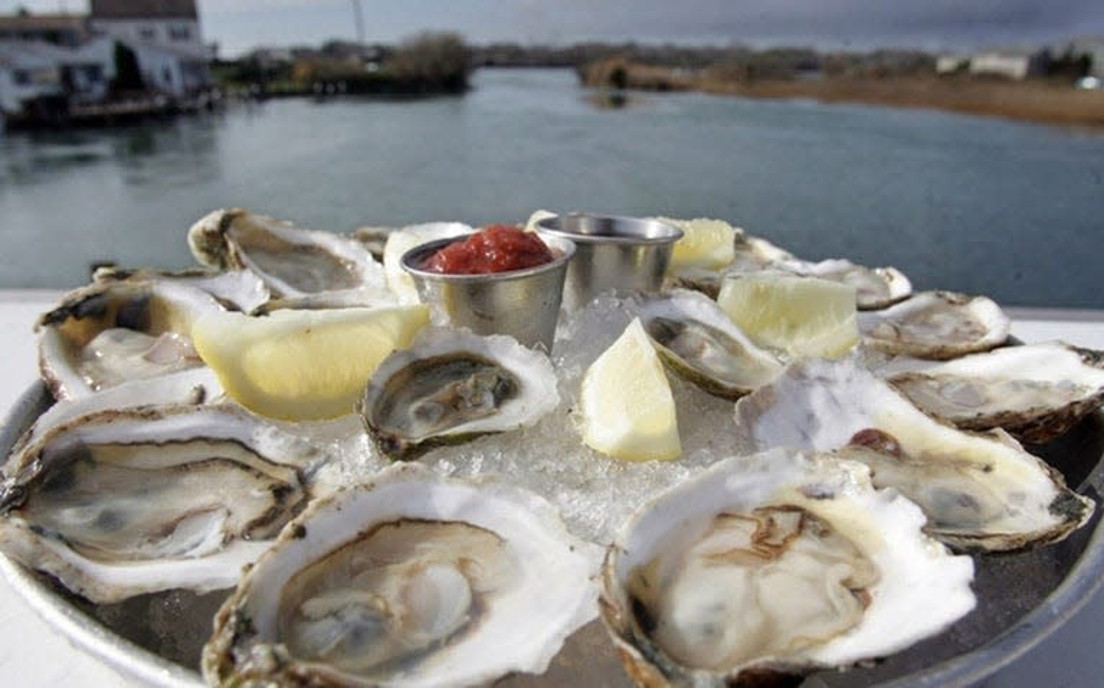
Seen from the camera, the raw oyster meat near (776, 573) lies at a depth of 229mm.
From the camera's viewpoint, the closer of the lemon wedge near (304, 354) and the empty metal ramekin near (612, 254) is the lemon wedge.
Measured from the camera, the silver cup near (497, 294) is 323mm away.
